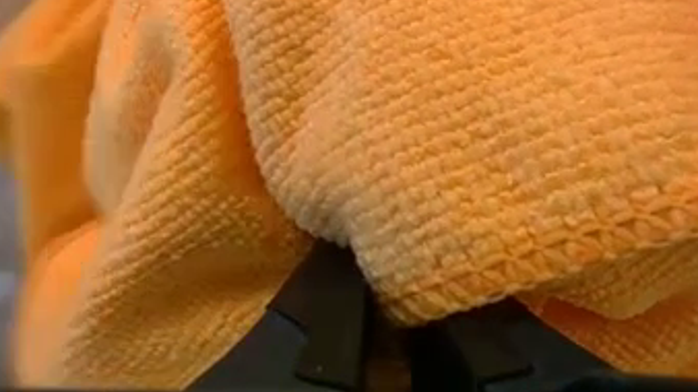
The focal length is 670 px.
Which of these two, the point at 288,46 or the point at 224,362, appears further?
the point at 288,46

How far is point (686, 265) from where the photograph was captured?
89mm

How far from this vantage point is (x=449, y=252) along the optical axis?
0.075m

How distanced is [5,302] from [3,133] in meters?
0.094

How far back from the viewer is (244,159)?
91mm

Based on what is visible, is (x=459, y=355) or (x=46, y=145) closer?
(x=459, y=355)

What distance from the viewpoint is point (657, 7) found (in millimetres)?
83

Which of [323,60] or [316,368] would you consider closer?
[316,368]

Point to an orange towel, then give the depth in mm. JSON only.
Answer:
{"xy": [480, 77], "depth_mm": 79}

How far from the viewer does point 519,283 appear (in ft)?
0.245

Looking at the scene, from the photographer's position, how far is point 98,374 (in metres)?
0.103

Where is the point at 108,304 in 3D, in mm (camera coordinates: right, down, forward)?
(-35, 16, 98)

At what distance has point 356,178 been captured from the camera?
0.079 m

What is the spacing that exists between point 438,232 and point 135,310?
4.9 centimetres

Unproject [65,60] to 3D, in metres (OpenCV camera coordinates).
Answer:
(-0.071, -0.034, 0.162)

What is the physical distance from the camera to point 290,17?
8.5 centimetres

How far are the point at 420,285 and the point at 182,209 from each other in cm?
3.5
